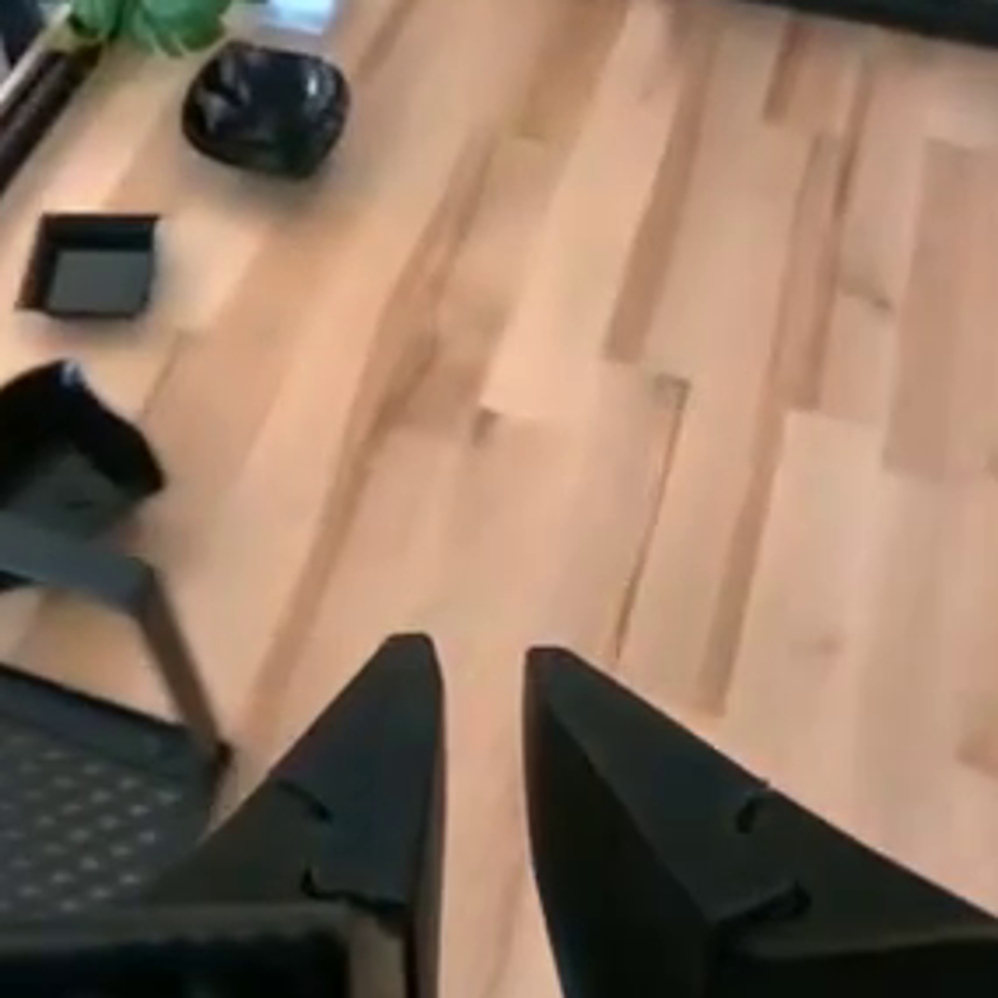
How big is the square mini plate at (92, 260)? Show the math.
Actual size ~ 6.0 cm
Opposite edges: (29, 266), (155, 266)
Size in pixels = 155 - 29 = 126 px
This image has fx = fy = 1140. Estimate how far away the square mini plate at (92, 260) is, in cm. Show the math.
Depth = focal length * actual size / size in pixels = 1140 * 6.0 / 126 = 54.3 cm
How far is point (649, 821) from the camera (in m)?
0.071
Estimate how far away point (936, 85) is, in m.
0.613
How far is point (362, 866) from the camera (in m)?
0.064
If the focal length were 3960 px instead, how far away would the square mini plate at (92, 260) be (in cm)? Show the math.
Depth = focal length * actual size / size in pixels = 3960 * 6.0 / 126 = 188.6 cm
